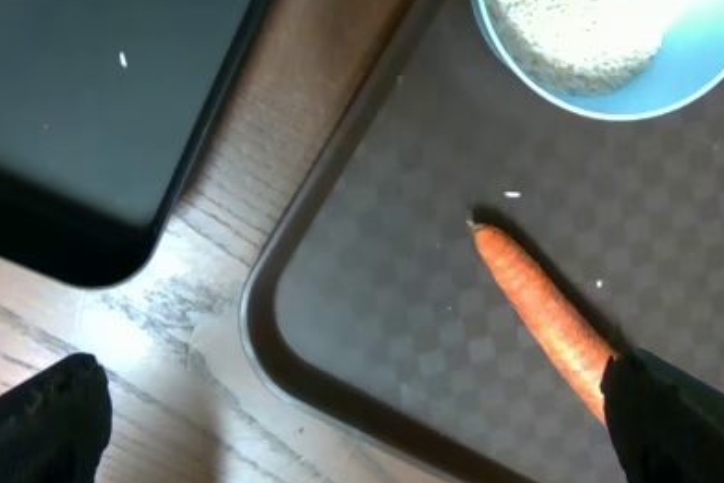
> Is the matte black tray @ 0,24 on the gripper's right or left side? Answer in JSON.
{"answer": "left"}
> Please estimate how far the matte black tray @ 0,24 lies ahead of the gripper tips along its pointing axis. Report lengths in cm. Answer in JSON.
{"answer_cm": 18.1}
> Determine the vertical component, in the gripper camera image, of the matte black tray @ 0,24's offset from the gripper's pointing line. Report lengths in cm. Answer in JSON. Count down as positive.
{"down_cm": -1.8}
